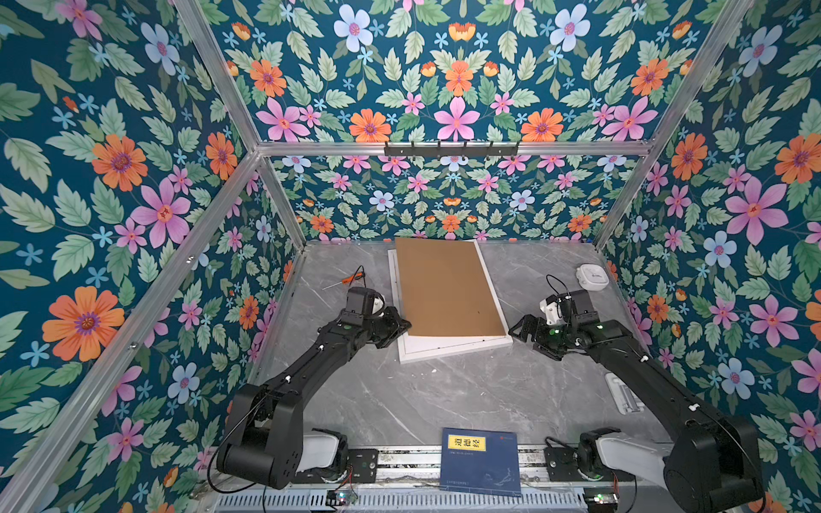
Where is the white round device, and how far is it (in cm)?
(591, 277), 107.4 cm
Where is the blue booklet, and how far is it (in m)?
(484, 462), 0.750 m
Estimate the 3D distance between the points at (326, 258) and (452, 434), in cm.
75.7
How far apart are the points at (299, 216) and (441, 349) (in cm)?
72.3
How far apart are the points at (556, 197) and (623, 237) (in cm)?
28.5
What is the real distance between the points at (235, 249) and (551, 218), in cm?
105.4
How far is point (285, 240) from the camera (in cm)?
117.2
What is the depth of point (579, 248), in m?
1.219
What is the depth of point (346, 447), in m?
0.677
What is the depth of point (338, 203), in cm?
112.0
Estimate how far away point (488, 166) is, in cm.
101.7
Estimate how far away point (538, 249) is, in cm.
121.1
